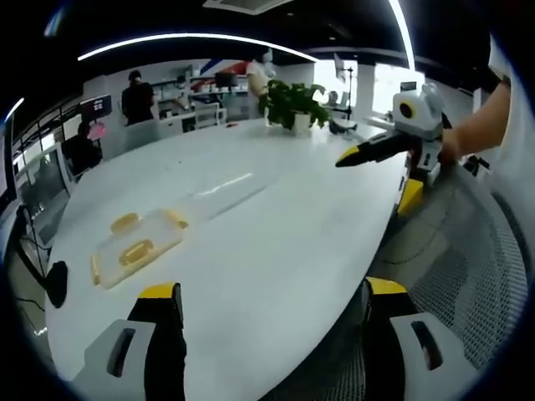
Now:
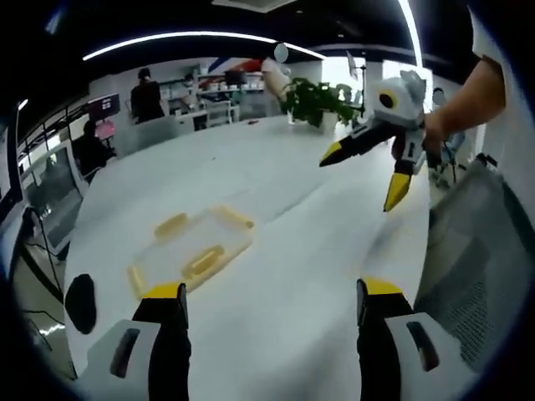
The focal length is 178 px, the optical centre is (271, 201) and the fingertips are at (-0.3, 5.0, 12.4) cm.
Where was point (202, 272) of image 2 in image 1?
[136, 261]
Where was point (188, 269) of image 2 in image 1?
[124, 257]
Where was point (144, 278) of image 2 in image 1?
[99, 264]
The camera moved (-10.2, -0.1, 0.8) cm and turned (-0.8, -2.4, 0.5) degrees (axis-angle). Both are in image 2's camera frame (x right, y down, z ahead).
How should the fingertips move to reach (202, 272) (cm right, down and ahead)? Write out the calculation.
In image 1: (136, 261)
Lens distortion: too large to triangulate
Depth by eye ~ 18.6 cm
Right of the camera ~ -8.1 cm
Down from the camera ~ 8.4 cm
From the fingertips = (right, down, depth) - fingertips = (-8.1, 8.4, 18.6) - (-0.3, 5.0, 12.4) = (-7.8, 3.4, 6.2) cm
If I closed now, would that point be between the fingertips? no
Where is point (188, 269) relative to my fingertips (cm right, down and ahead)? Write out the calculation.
In image 1: (124, 257)
Lens distortion: too large to triangulate
Depth by eye ~ 17.2 cm
Right of the camera ~ -9.3 cm
Down from the camera ~ 7.6 cm
From the fingertips = (right, down, depth) - fingertips = (-9.3, 7.6, 17.2) - (-0.3, 5.0, 12.4) = (-9.0, 2.6, 4.8) cm
If I closed now, would that point be between the fingertips? no
